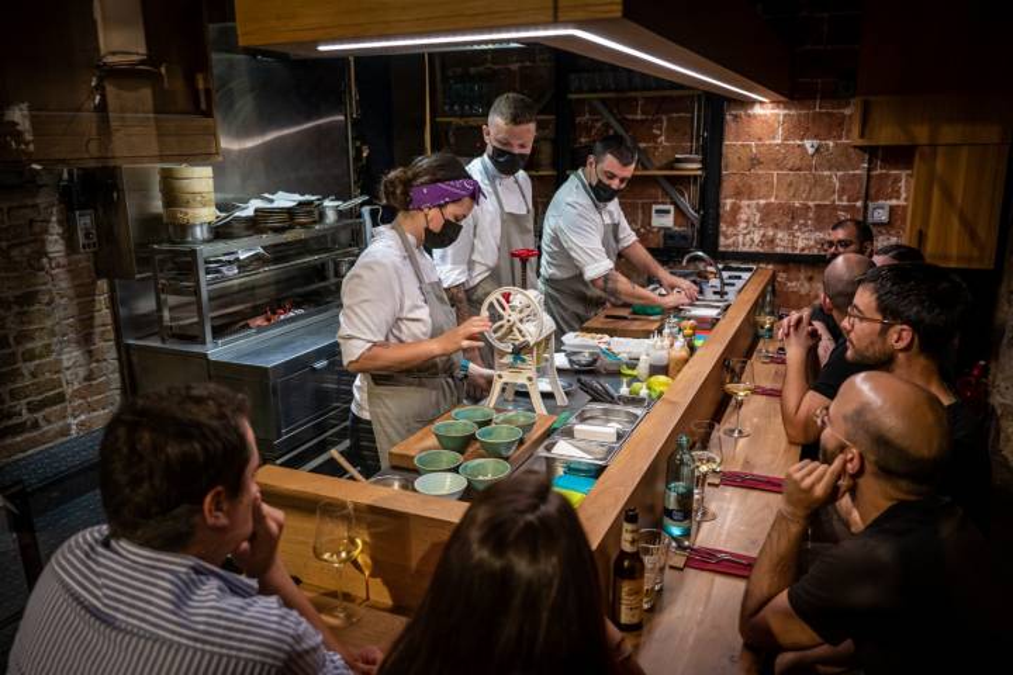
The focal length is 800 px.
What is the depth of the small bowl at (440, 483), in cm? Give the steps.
Edges: (414, 480), (467, 487)
Real size ≈ 15.0 cm
Size in the image = √((467 − 414)² + (487 − 480)²) = 53 px
Depth = focal length × real size ÷ size in the image = 800 × 15.0 ÷ 53 = 226.4 cm
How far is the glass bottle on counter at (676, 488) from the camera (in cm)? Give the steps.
Edges: (683, 434), (678, 544)
Real size ≈ 32.2 cm
Size in the image = √((683 − 678)² + (544 − 434)²) = 110 px
Depth = focal length × real size ÷ size in the image = 800 × 32.2 ÷ 110 = 234.2 cm
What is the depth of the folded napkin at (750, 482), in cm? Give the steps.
Edges: (719, 477), (783, 485)
Real size ≈ 22.1 cm
Size in the image = √((783 − 719)² + (485 − 477)²) = 64 px
Depth = focal length × real size ÷ size in the image = 800 × 22.1 ÷ 64 = 276.2 cm
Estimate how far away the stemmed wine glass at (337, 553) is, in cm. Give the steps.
Edges: (337, 502), (337, 627)
Real size ≈ 29.3 cm
Size in the image = 627 − 502 = 125 px
Depth = focal length × real size ÷ size in the image = 800 × 29.3 ÷ 125 = 187.5 cm
